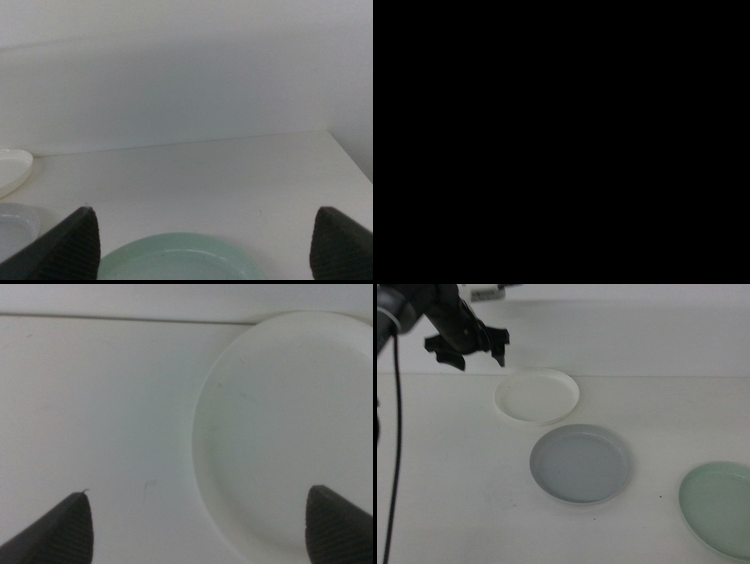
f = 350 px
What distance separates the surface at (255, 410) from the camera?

26 centimetres

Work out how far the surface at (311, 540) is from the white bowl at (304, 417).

17 centimetres

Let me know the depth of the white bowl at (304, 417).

27 centimetres

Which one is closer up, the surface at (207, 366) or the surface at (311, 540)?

the surface at (311, 540)

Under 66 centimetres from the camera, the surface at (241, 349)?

yes

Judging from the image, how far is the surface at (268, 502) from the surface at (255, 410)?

7 centimetres

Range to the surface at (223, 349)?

27 centimetres

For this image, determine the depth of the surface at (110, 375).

26 centimetres

